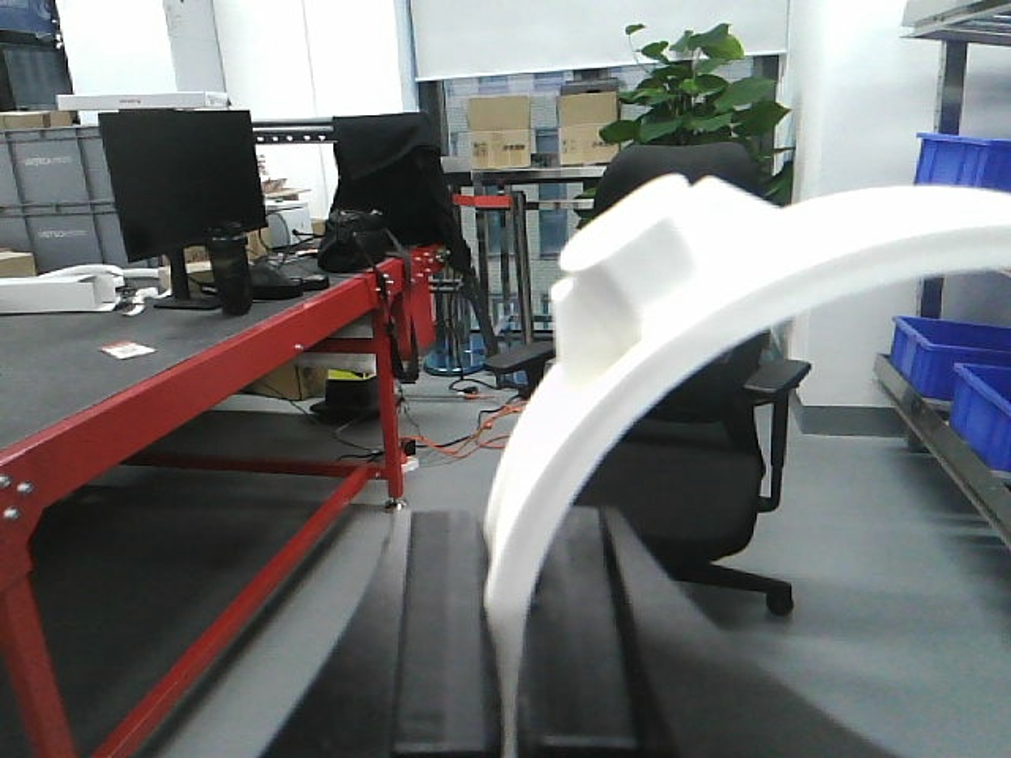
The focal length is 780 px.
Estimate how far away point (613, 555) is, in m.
0.09
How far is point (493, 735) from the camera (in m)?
0.07
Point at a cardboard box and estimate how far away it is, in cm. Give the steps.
Pixel: (496, 119)
Edge pixels: (499, 97), (499, 168)
Size in pixels = 168 − 97 = 71 px
Real size ≈ 28.8 cm
Distance = focal length × real size ÷ size in pixels = 780 × 28.8 ÷ 71 = 316.4 cm
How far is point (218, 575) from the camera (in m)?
2.18
